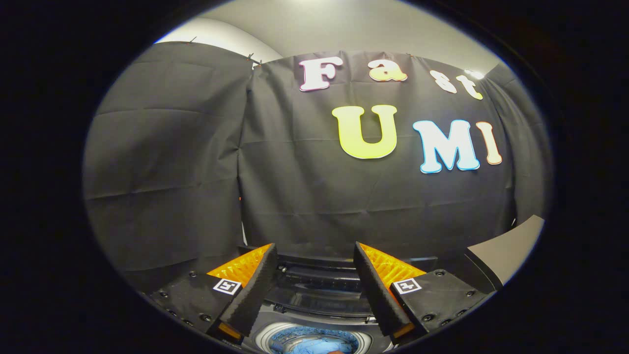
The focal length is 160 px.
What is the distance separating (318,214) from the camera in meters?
0.734

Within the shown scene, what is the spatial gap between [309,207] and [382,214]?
345mm

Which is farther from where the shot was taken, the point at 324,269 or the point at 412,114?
the point at 412,114

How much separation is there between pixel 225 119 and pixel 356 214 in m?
0.832

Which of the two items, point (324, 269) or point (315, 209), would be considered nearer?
point (324, 269)

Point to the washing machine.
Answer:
(319, 295)

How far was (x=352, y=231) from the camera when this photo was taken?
0.718 m

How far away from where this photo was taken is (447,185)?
1.982 feet

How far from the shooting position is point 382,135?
700 millimetres

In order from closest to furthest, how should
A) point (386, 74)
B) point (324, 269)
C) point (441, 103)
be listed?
point (324, 269)
point (441, 103)
point (386, 74)

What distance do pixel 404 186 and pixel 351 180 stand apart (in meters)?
0.253

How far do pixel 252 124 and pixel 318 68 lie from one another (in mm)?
574

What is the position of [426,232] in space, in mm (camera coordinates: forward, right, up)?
(636, 531, -280)

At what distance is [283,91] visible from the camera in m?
0.748

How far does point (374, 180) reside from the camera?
0.712 m

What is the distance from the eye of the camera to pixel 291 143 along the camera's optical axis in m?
0.741

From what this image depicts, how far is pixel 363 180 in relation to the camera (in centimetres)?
72.0

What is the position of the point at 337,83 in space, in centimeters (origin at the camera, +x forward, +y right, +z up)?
(73.1, 10.1, 64.3)
